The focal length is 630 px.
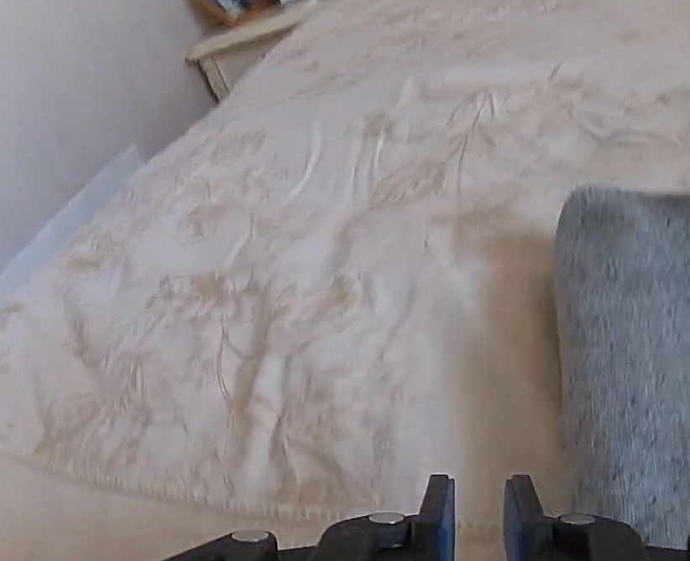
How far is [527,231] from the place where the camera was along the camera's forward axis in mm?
308

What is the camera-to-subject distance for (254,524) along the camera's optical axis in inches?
9.21

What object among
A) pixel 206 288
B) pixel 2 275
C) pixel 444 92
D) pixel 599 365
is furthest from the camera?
pixel 2 275

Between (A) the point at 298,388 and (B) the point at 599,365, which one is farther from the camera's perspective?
(A) the point at 298,388

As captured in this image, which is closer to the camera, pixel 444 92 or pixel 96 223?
pixel 444 92

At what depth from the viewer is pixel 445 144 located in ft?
1.357

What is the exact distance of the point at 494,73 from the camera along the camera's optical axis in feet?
1.570

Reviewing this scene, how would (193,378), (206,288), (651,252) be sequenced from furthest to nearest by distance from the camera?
(206,288) > (193,378) > (651,252)

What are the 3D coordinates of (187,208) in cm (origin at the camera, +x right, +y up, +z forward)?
(-12.3, 5.7, 47.3)

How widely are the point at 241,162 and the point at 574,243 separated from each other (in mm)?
331

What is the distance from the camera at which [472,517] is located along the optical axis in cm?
19.9

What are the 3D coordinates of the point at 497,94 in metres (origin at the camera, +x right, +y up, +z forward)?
(0.109, 0.141, 0.446)

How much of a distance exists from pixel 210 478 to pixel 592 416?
0.546ft

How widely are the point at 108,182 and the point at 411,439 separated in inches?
54.64

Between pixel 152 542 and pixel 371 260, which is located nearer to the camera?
pixel 152 542

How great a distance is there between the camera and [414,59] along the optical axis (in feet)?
1.954

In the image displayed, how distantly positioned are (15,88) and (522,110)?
4.029ft

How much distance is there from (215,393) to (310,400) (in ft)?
0.191

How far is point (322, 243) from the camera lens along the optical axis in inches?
14.50

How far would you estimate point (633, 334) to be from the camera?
191 millimetres

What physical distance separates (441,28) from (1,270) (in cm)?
100.6

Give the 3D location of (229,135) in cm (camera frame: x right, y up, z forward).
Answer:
(-11.4, 13.9, 58.6)

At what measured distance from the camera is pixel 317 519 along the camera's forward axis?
8.82 inches
